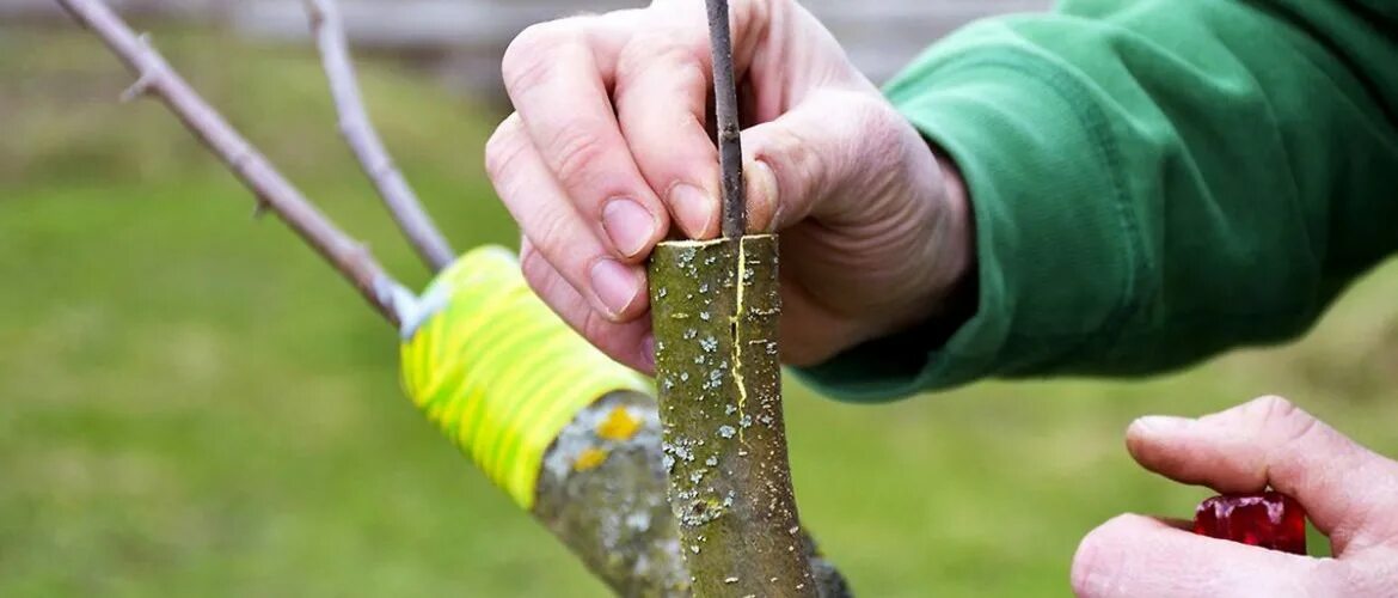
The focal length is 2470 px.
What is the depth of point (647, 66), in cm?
76.1
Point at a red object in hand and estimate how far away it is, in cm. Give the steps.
Location: (1255, 520)
Opposite edges: (1194, 513), (1305, 526)
Span in pixels = √((1305 − 1194)² + (526 − 513)²) = 112 px
Actual span ≈ 3.1 cm
Depth = focal length × actual span ÷ span in pixels = 2470 × 3.1 ÷ 112 = 68.4 cm
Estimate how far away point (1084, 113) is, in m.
0.938
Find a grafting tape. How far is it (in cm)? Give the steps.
Location: (502, 370)
Opposite edges: (446, 269), (533, 505)
Span in pixels = √((533 − 446)² + (505 − 269)²) = 252 px
Actual span ≈ 8.3 cm
Depth = focal length × actual span ÷ span in pixels = 2470 × 8.3 ÷ 252 = 81.4 cm
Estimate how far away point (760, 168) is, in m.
0.707
